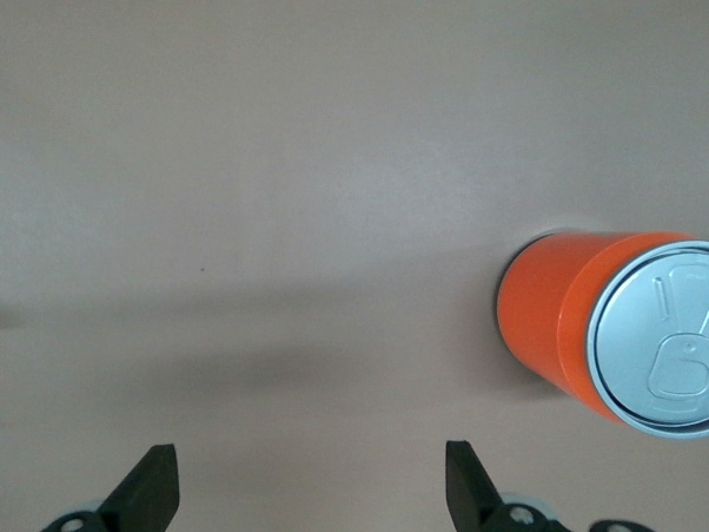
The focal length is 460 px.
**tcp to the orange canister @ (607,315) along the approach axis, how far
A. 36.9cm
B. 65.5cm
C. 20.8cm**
C

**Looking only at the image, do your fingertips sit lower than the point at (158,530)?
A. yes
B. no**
B

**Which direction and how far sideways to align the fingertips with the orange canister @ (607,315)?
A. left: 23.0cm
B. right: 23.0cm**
B

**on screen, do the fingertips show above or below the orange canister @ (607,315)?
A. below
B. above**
A

